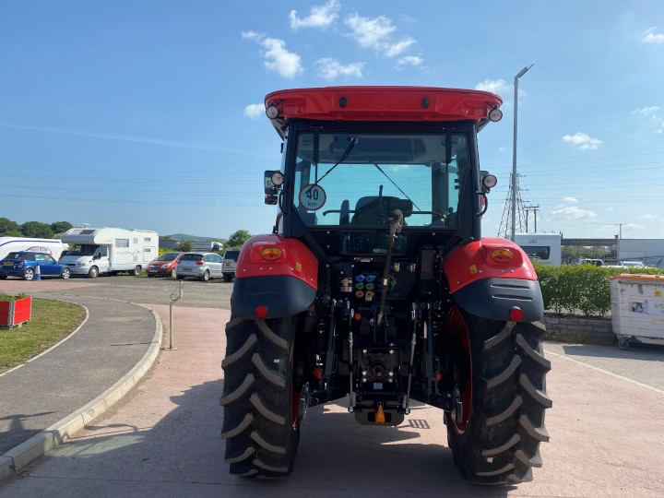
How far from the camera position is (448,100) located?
153 inches

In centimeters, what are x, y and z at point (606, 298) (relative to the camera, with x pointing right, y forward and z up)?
(639, 1173, -115)

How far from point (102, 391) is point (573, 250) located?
73372mm

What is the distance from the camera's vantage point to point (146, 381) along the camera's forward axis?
7.14 m

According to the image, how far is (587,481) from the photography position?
156 inches

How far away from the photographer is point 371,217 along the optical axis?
4094 mm

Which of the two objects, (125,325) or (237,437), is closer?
(237,437)

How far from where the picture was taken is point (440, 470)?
4.11m

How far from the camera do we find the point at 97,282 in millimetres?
26016

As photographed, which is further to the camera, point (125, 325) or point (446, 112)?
point (125, 325)

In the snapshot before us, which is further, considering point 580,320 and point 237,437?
point 580,320

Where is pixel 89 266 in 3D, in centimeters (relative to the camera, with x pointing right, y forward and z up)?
(-1413, 2939, -100)

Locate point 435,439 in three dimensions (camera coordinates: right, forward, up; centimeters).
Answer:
(101, 492, -186)

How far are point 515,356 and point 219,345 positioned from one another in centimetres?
778

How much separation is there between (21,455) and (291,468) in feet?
7.36

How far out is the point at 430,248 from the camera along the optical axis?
158 inches

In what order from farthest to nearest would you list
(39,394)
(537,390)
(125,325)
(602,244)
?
1. (602,244)
2. (125,325)
3. (39,394)
4. (537,390)

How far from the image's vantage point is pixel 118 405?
5973 millimetres

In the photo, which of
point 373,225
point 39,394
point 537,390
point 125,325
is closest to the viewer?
point 537,390

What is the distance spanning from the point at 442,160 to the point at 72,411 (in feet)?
14.8

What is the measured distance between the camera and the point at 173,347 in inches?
382

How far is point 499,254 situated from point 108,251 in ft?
102

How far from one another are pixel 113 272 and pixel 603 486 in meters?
33.2
